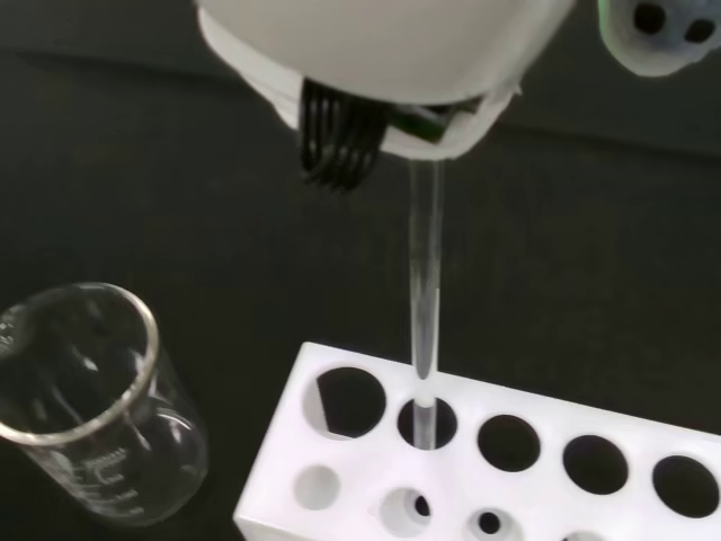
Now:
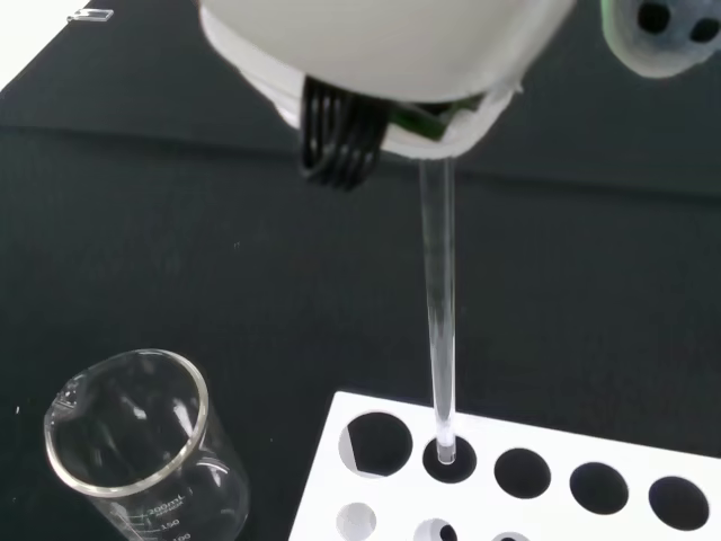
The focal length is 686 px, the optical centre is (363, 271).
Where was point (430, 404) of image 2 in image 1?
[409, 361]
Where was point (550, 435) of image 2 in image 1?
[542, 402]
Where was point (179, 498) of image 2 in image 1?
[121, 451]
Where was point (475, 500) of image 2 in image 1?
[455, 470]
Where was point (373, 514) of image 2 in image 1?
[338, 479]
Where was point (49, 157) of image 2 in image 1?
[15, 77]
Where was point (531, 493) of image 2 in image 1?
[517, 465]
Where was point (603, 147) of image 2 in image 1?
[616, 98]
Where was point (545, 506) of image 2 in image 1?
[534, 481]
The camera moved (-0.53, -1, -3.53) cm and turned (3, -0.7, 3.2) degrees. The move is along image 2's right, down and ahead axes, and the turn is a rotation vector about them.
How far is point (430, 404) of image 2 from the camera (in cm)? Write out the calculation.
In image 1: (409, 361)
Lens distortion: small
Corrected for the turn = (409, 361) rotated by (-3, 0.7, -3.2) degrees = (424, 395)
Shift in y = 395 - 404 = -9 px, too small to triangulate
Depth ~ 38.5 cm
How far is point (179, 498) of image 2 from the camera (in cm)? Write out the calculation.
In image 1: (121, 451)
Lens distortion: small
Corrected for the turn = (121, 451) rotated by (-3, 0.7, -3.2) degrees = (138, 502)
Shift in x = 138 - 179 = -41 px
Pixels from centre = 138 - 363 = -225 px
Depth = (focal length * move right - pixels from centre * move ahead) / shift = (686 * (-0.53) - (-225) * (-3.53)) / (-41) = (-363.58 - 794.25) / (-41) = -1157.83 / (-41) = 28.2 cm
